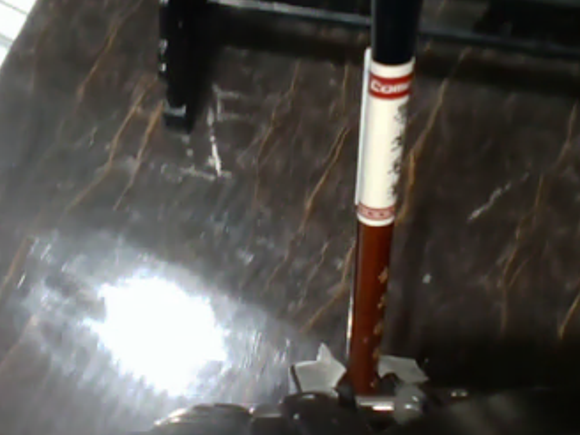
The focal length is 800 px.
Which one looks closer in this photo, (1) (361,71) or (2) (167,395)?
(2) (167,395)

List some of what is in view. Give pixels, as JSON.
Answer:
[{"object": "pen rack", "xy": [435, 9]}]

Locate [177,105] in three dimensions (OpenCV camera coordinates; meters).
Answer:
(-0.060, -0.060, 0.422)

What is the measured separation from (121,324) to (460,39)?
22.9 cm

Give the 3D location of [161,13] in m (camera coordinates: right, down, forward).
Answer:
(-0.058, -0.093, 0.360)

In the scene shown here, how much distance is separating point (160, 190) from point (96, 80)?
0.075m

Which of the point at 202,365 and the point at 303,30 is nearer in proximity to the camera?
the point at 202,365

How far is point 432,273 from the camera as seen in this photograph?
1.453 feet

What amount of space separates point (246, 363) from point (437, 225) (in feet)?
0.421

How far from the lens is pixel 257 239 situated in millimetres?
443

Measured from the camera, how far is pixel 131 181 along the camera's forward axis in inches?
17.53

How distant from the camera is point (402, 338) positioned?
43.7cm

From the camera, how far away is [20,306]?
43.1 centimetres

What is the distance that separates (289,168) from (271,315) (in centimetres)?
8.2

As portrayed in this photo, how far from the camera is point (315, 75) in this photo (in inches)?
18.07

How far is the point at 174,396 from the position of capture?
1.402 feet

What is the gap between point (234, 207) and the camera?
445 mm
